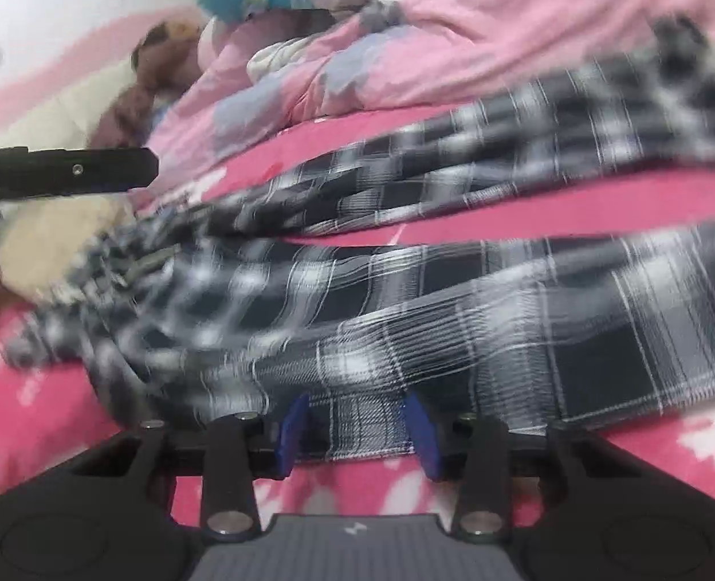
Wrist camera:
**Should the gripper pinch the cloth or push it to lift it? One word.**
Pinch

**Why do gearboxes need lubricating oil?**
It cuts friction and wear between the gear teeth and helps carry away heat.

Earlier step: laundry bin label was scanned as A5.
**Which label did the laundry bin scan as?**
The laundry bin scanned as A5.

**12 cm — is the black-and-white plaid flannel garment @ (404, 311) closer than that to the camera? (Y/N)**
N

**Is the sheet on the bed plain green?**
No, it's pink with a white pattern.

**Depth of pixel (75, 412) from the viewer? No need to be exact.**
29 cm

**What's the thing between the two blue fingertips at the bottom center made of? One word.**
Fabric

